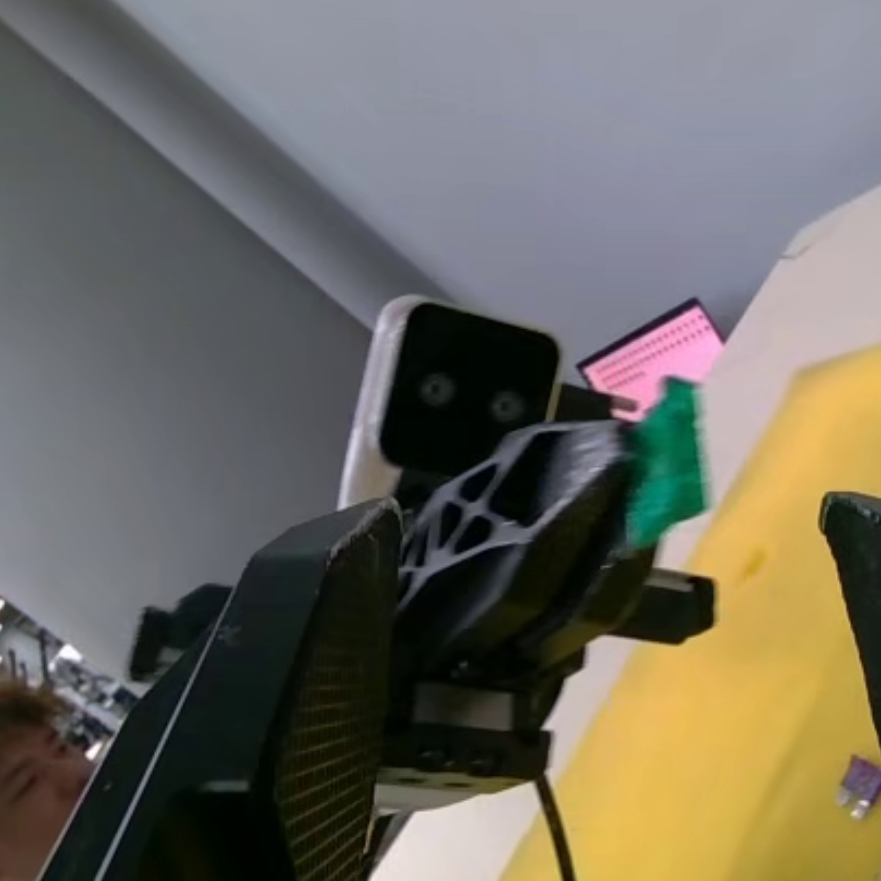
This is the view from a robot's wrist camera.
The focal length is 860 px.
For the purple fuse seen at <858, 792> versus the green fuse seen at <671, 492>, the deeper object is the purple fuse.
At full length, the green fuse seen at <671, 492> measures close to 1.8 cm.
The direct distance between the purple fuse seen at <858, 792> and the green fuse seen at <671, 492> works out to 23.5 cm.
